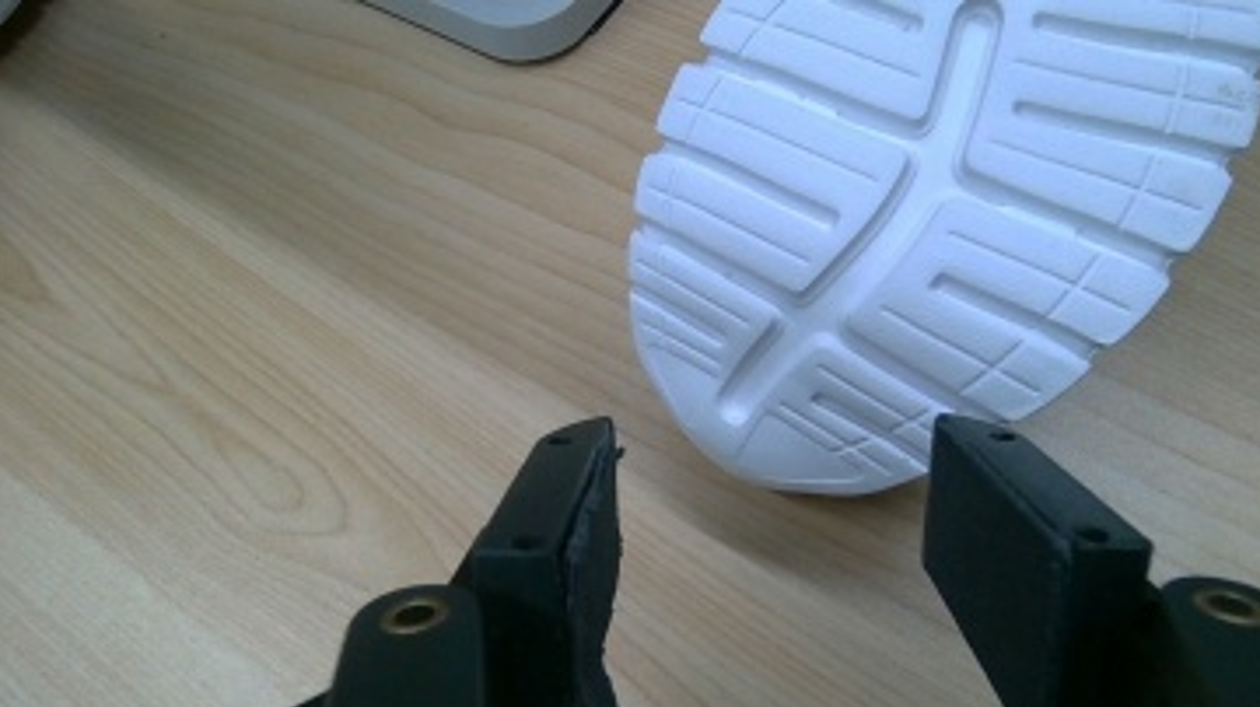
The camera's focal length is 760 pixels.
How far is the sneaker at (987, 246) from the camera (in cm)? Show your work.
True size ~ 9.9 cm
Endpoints: (631, 246), (1191, 246)
Size in the image = 1191 - 631 = 560 px
Distance = focal length * true size / size in the image = 760 * 9.9 / 560 = 13.4 cm
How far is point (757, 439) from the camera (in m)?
0.153
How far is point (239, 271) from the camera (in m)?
0.212
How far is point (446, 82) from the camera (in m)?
0.235
